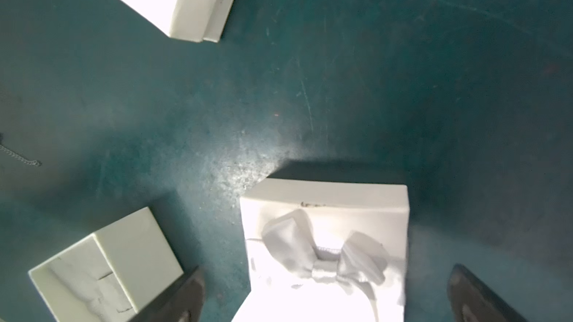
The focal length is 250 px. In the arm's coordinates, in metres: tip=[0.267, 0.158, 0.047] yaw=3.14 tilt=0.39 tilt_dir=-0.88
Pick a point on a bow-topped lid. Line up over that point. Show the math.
Bow-topped lid: at (344, 314)
Where the gripper would land: (329, 263)
Error right in the picture ≈ 0.007 m
Error up in the picture ≈ -0.023 m
Picture right, in the arm's axes = (cos(yaw), sin(yaw)) = (cos(3.14), sin(3.14)) = (-1.000, 0.002)
Picture up, in the arm's axes = (-sin(yaw), cos(yaw)) = (-0.002, -1.000)
Move = error right × picture right + error up × picture up = 0.007 × (-1.000, 0.002) + (-0.023) × (-0.002, -1.000) = (-0.007, 0.023) m
New position = tip + move = (0.267, 0.158) + (-0.007, 0.023) = (0.260, 0.181) m
Length of the move = √((-0.007)² + 0.023²) = 0.024 m
Already lined up (within 0.02 m)? 0.024 ≥ 0.02, so no
